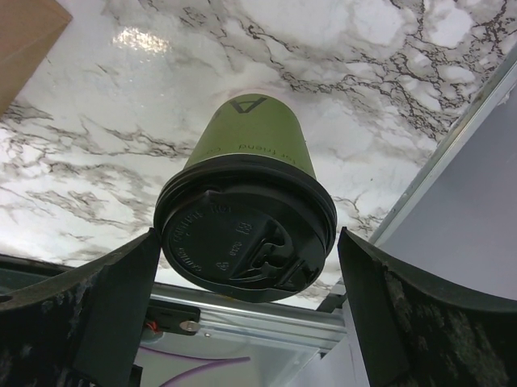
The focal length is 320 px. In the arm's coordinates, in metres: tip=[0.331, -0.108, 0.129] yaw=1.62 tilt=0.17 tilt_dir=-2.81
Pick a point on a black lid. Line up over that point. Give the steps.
Black lid: pixel (245, 222)
Going straight down, the gripper lands at: (247, 237)
Gap right in the picture ≈ 0.000 m
Gap up in the picture ≈ 0.014 m
Picture right, in the arm's axes = (cos(yaw), sin(yaw)) = (cos(1.62), sin(1.62)) = (-0.049, 0.999)
Picture up, in the arm's axes = (-sin(yaw), cos(yaw)) = (-0.999, -0.049)
Move = gap right · picture right + gap up · picture up = 0.000 · (-0.049, 0.999) + 0.014 · (-0.999, -0.049) = (-0.014, -0.001) m
Goal = tip + move = (0.331, -0.108) + (-0.014, -0.001) = (0.317, -0.109) m
Distance to move = √((-0.014)² + (-0.001)²) = 0.014 m
Lined up before moving (within 0.02 m)? 0.014 < 0.02, so yes
